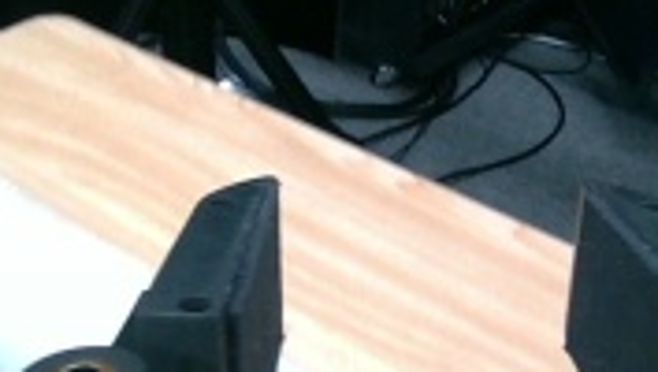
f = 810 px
Query: Given the point at (306, 351) and the point at (425, 117), return the one closer to the camera.
Result: the point at (306, 351)
Query: Relative to the camera, is the point at (425, 243) farther off than the point at (113, 87)?
Result: no
Query: Depth estimate for the point at (236, 106), please.
Result: ~539 millimetres
Query: camera to the point at (176, 199) distance pls
Result: ~463 millimetres
Query: please estimate depth for the point at (362, 202)
Result: ~462 millimetres
